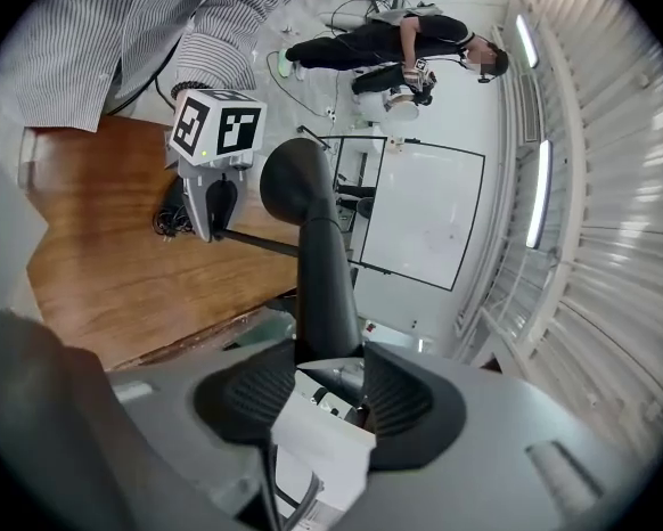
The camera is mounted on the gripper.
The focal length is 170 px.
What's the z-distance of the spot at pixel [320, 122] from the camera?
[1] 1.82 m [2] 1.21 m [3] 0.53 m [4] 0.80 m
[1]
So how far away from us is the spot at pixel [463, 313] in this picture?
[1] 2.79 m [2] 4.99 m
[1]
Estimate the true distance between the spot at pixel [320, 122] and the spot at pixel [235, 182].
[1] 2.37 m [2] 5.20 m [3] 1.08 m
[1]
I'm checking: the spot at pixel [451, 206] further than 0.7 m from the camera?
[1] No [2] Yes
[2]
